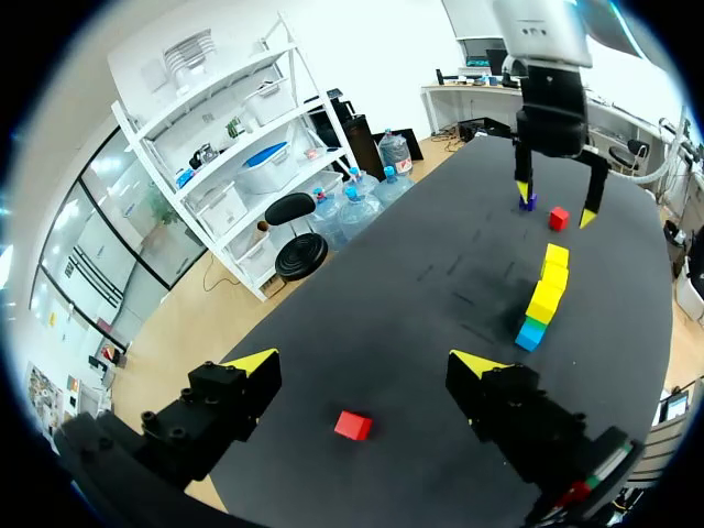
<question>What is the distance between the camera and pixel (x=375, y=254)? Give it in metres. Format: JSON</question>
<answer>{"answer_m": 0.433}</answer>
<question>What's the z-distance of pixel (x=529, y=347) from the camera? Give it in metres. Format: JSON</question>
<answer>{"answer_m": 0.220}</answer>
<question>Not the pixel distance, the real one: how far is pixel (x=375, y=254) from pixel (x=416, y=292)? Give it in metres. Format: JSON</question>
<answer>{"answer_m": 0.119}</answer>
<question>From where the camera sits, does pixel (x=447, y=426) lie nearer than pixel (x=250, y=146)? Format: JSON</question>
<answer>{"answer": true}</answer>
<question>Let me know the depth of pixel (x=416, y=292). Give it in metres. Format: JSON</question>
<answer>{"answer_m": 0.350}</answer>
